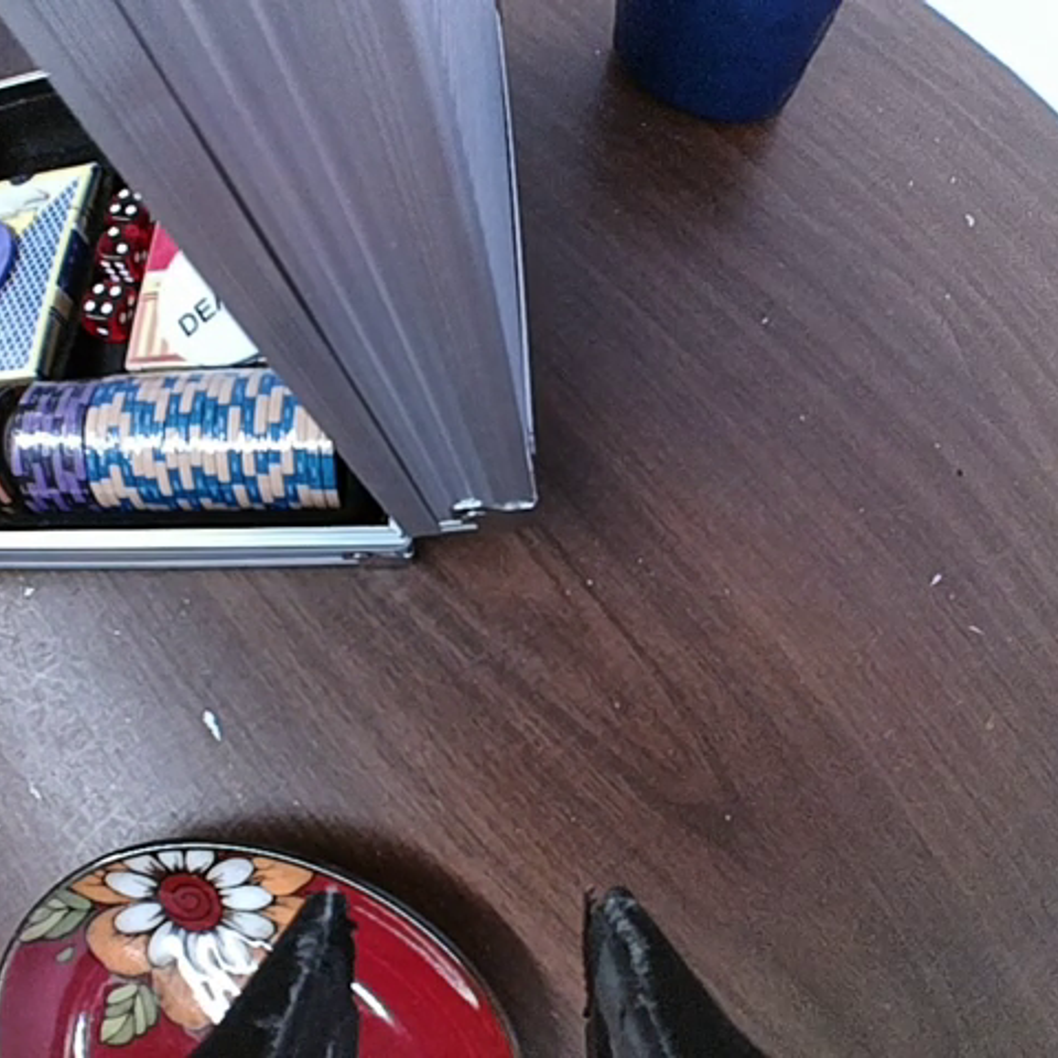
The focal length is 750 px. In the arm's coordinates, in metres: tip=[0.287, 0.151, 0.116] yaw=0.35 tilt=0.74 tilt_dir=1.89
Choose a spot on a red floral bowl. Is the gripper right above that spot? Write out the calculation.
Red floral bowl: at (139, 948)
Going straight down, the gripper lands at: (461, 845)
Error right in the image ≈ -0.091 m
Error up in the image ≈ -0.035 m
Image right, in the arm's axes = (cos(yaw), sin(yaw)) = (cos(0.35), sin(0.35)) = (0.939, 0.343)
Image up, in the arm's axes = (-sin(yaw), cos(yaw)) = (-0.343, 0.939)
Move = error right × image right + error up × image up = -0.091 × (0.939, 0.343) + (-0.035) × (-0.343, 0.939) = (-0.073, -0.064) m
New position = tip + move = (0.287, 0.151) + (-0.073, -0.064) = (0.214, 0.087) m
Length of the move = √((-0.073)² + (-0.064)²) = 0.097 m
Lined up (within 0.02 m)? 0.097 ≥ 0.02, so no
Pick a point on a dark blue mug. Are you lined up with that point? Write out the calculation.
Dark blue mug: at (724, 45)
Going straight down, the gripper lands at: (461, 845)
Error right in the image ≈ 0.099 m
Error up in the image ≈ 0.258 m
Image right, in the arm's axes = (cos(yaw), sin(yaw)) = (cos(0.35), sin(0.35)) = (0.939, 0.343)
Image up, in the arm's axes = (-sin(yaw), cos(yaw)) = (-0.343, 0.939)
Move = error right × image right + error up × image up = 0.099 × (0.939, 0.343) + 0.258 × (-0.343, 0.939) = (0.004, 0.276) m
New position = tip + move = (0.287, 0.151) + (0.004, 0.276) = (0.291, 0.427) m
Length of the move = √(0.004² + 0.276²) = 0.276 m
Lined up (within 0.02 m)? 0.276 ≥ 0.02, so no
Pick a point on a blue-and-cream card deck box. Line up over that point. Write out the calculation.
Blue-and-cream card deck box: at (25, 316)
Going straight down, the gripper lands at: (461, 845)
Error right in the image ≈ -0.141 m
Error up in the image ≈ 0.156 m
Image right, in the arm's axes = (cos(yaw), sin(yaw)) = (cos(0.35), sin(0.35)) = (0.939, 0.343)
Image up, in the arm's axes = (-sin(yaw), cos(yaw)) = (-0.343, 0.939)
Move = error right × image right + error up × image up = -0.141 × (0.939, 0.343) + 0.156 × (-0.343, 0.939) = (-0.186, 0.098) m
New position = tip + move = (0.287, 0.151) + (-0.186, 0.098) = (0.101, 0.249) m
Length of the move = √((-0.186)² + 0.098²) = 0.210 m
Lined up to begin with (within 0.02 m)? 0.210 ≥ 0.02, so no
